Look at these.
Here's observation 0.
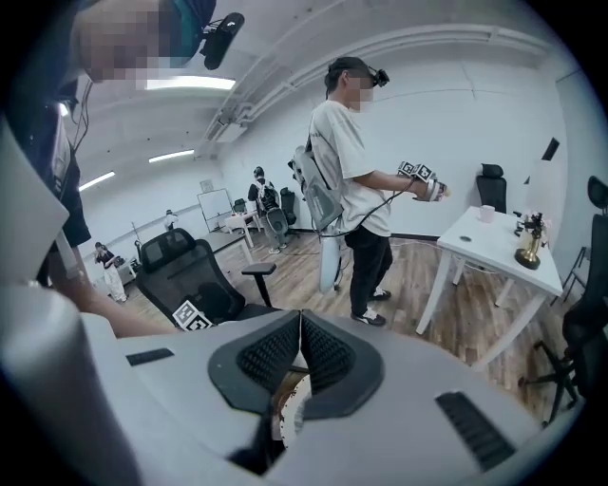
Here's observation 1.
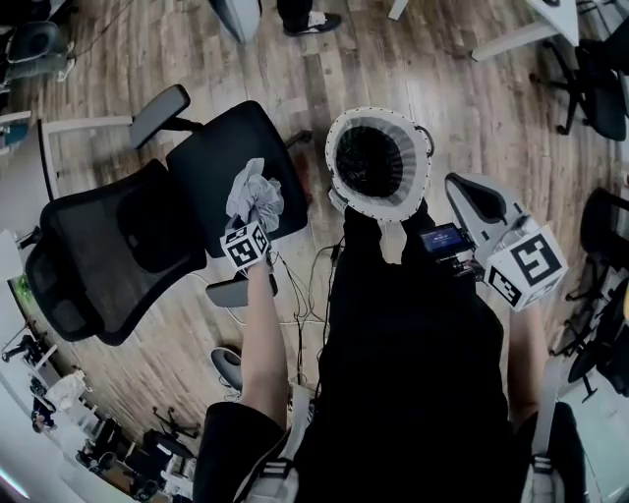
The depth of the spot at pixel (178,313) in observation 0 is 30 centimetres.
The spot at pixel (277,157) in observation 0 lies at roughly 296 centimetres from the camera.
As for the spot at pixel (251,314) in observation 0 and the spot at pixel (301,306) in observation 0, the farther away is the spot at pixel (301,306) in observation 0.
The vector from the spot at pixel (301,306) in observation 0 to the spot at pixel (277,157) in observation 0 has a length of 306 centimetres.
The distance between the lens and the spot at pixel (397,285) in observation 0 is 129 centimetres.
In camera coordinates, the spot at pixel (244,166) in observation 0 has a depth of 375 centimetres.
